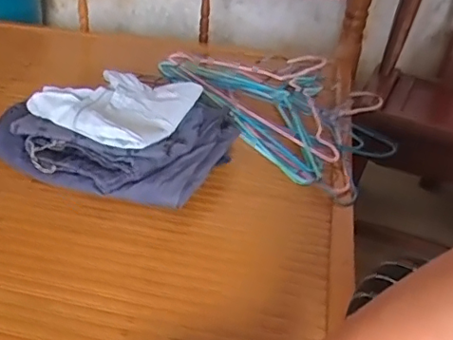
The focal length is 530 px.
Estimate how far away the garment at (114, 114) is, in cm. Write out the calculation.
Edges: (30, 96), (182, 119)
Real size: about 20.7 cm
Size in pixels = sqrt((182 - 30)^2 + (119 - 96)^2) = 154 px
Depth = focal length * real size / size in pixels = 530 * 20.7 / 154 = 71.2 cm
